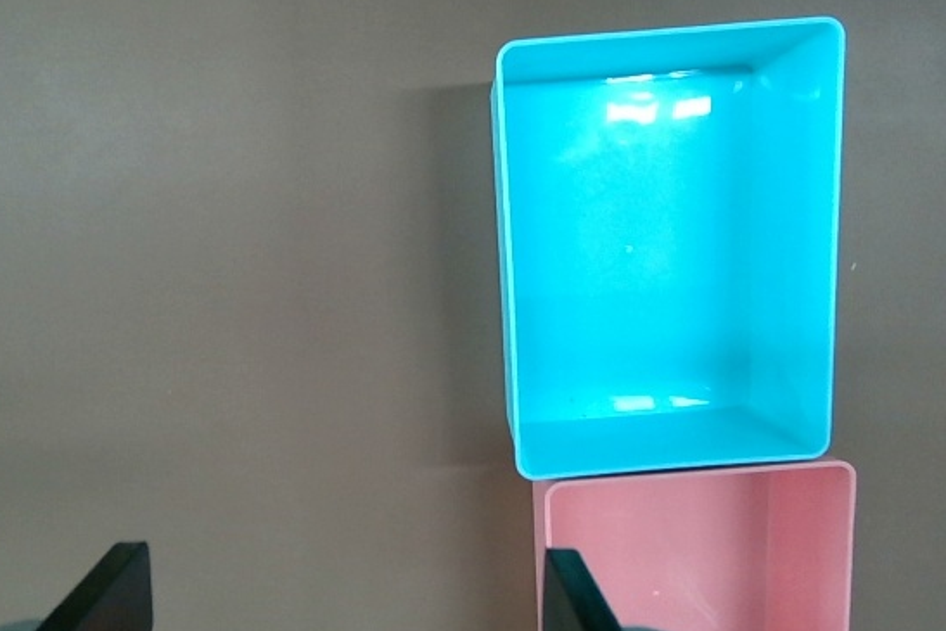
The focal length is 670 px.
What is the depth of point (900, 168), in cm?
56.9
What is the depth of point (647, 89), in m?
0.558
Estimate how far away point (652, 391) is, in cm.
59.8
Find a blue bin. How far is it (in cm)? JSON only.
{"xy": [666, 156], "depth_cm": 56.6}
